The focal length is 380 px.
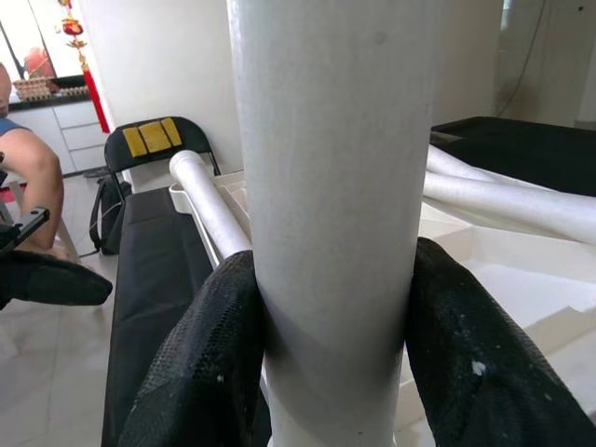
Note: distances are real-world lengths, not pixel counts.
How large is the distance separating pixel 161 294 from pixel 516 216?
328mm

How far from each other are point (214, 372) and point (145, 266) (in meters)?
0.40

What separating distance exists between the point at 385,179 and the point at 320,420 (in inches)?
2.21

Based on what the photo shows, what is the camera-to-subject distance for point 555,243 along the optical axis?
274mm

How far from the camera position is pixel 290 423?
89 mm

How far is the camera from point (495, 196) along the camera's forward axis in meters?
0.33

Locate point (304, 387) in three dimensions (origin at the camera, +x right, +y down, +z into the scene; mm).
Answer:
(1, 36, 80)

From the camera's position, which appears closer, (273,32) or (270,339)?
(273,32)

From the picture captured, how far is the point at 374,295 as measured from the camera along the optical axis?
6.9 cm

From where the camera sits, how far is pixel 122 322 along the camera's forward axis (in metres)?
0.34

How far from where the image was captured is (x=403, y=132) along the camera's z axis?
0.06m

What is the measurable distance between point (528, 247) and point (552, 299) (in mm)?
50

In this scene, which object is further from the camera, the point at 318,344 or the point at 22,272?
the point at 22,272

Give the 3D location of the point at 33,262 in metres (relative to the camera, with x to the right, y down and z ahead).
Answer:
(-0.174, 0.028, 0.251)

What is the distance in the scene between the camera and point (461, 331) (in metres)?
0.06

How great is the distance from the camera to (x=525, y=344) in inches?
2.34

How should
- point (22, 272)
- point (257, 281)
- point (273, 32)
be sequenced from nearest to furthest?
1. point (273, 32)
2. point (257, 281)
3. point (22, 272)

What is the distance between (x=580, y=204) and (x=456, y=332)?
11.30 inches

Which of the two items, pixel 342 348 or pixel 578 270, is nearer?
pixel 342 348

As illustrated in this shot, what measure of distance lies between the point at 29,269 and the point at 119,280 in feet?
0.54

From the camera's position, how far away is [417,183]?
6.6cm

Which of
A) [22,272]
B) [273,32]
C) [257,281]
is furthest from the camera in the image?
[22,272]

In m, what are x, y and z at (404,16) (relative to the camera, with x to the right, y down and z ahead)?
(0.016, -0.029, 0.055)
